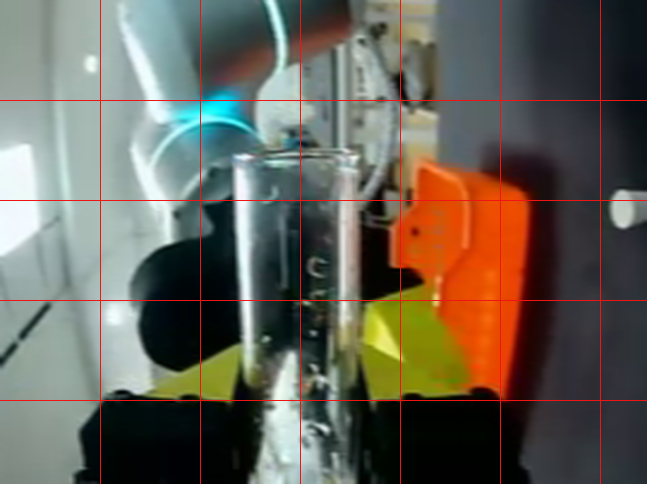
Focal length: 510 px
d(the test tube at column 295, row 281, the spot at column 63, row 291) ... 406 cm
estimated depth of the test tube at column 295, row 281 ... 9 cm
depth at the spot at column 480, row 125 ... 51 cm
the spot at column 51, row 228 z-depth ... 340 cm
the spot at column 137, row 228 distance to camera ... 515 cm
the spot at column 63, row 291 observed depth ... 360 cm
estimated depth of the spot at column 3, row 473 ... 238 cm
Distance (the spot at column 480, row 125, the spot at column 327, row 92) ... 139 cm
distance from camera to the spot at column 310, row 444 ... 10 cm
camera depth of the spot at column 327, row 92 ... 183 cm
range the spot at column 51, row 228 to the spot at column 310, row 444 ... 386 cm
